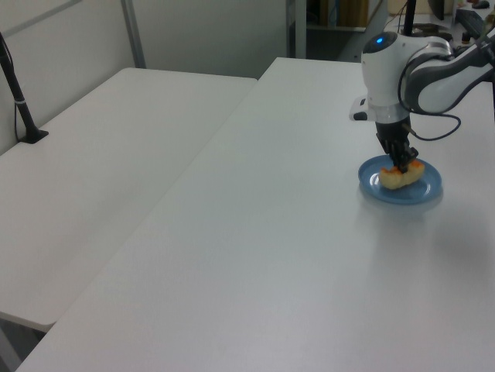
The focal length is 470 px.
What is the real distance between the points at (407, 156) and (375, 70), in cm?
22.8
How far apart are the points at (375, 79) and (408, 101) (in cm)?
8.8
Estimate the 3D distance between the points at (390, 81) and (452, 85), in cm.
13.4
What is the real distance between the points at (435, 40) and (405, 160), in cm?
27.1
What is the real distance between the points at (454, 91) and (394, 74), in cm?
12.9
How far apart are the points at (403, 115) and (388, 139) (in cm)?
7.1
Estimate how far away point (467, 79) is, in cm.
83.6
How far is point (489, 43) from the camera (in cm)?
79.9
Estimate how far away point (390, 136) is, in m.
1.05
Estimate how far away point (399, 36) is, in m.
0.92
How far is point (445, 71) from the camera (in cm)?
83.7
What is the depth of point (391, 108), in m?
0.99
